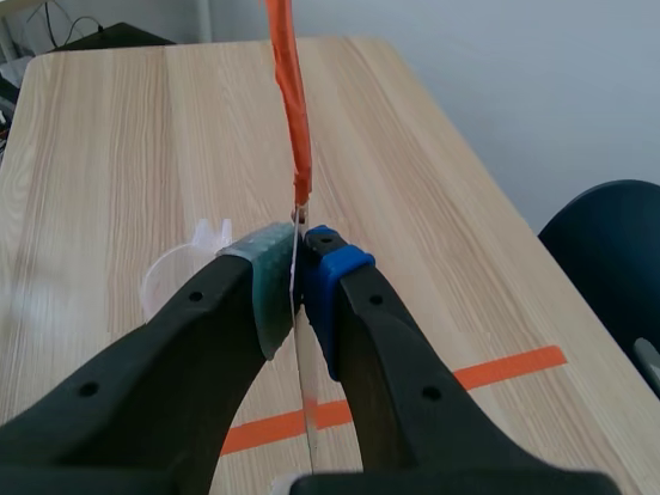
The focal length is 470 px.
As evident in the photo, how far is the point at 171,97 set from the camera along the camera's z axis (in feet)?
2.249

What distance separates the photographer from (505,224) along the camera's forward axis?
0.557m

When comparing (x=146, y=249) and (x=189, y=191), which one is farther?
(x=189, y=191)

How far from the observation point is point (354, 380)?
0.301 ft

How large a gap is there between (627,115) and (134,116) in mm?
887

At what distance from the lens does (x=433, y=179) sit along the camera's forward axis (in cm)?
60.2

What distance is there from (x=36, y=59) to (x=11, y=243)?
387 millimetres

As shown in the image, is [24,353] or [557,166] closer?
[24,353]

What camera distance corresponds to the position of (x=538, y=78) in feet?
3.104

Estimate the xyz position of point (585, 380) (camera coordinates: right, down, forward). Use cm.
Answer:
(23.9, 12.5, 43.1)

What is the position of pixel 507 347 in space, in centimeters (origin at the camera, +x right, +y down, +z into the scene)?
(17.2, 9.7, 45.0)

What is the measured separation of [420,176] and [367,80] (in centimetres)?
23.5

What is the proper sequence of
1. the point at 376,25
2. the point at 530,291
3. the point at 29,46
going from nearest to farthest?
the point at 530,291
the point at 376,25
the point at 29,46

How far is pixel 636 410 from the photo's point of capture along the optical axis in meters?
0.414

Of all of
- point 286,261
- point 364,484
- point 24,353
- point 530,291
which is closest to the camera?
point 364,484

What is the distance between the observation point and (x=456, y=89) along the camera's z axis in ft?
3.541

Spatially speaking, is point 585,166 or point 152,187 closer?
point 152,187

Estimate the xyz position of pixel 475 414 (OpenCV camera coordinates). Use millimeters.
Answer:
(19, 22, 62)

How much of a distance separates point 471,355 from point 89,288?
1.241 feet

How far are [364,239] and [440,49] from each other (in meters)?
0.710

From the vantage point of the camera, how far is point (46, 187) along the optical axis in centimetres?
55.3

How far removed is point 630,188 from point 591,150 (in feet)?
1.638

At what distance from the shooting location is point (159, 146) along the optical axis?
0.613 meters
